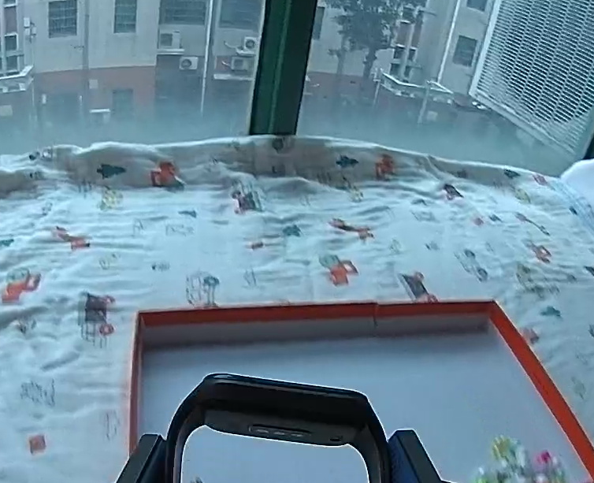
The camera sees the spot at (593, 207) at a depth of 64.7 centimetres.
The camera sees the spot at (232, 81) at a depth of 54.7 centimetres.
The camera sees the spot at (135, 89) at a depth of 51.7 centimetres.
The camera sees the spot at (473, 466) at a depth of 28.5 centimetres.
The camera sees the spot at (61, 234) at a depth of 41.9 centimetres.
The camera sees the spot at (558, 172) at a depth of 78.4 centimetres.
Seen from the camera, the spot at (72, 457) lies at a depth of 25.0 centimetres.
